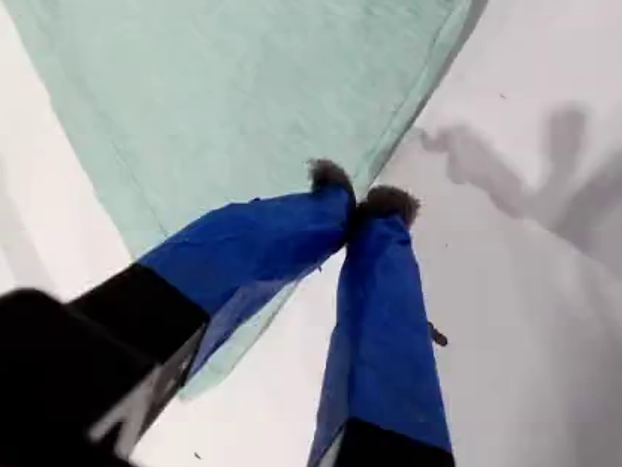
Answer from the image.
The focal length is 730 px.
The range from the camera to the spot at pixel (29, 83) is 37.3 cm.
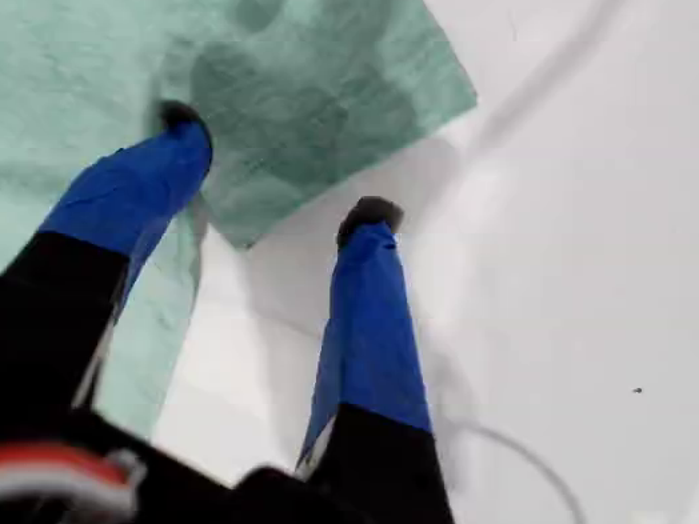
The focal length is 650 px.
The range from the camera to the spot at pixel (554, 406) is 26.2 cm.
